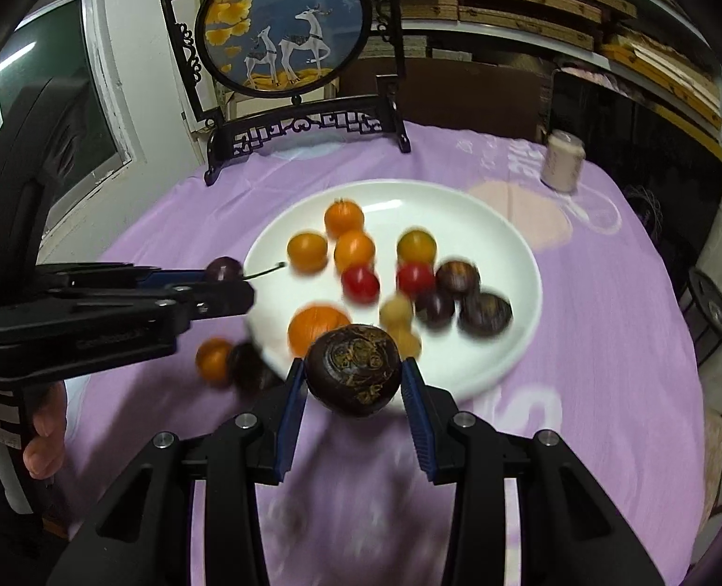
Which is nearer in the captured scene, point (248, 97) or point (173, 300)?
point (173, 300)

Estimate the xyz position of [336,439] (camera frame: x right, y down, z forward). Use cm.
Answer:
(-1.6, 9.7, 17.3)

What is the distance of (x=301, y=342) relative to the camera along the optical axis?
185 millimetres

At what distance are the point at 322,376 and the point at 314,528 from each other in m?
0.12

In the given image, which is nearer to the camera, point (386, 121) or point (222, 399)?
point (222, 399)

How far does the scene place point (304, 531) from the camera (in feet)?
0.43

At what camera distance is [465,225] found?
0.932 feet

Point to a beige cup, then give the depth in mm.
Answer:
(562, 160), 320 mm

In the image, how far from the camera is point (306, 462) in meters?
0.16

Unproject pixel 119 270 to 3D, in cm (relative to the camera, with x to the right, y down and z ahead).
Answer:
(-13.9, -1.3, 12.3)

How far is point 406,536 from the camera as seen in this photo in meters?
0.12

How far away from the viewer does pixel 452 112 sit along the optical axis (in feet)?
3.06

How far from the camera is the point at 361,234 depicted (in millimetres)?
249

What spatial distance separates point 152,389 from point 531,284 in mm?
338

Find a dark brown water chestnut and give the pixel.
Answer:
(353, 369)

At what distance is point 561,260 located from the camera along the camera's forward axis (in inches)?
10.04

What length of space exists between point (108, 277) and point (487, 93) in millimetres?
1196

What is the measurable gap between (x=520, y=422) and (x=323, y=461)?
5.34 inches

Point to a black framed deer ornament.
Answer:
(285, 43)

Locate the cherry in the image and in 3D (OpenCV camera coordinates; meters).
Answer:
(224,269), at (-0.079, -0.014, 0.154)
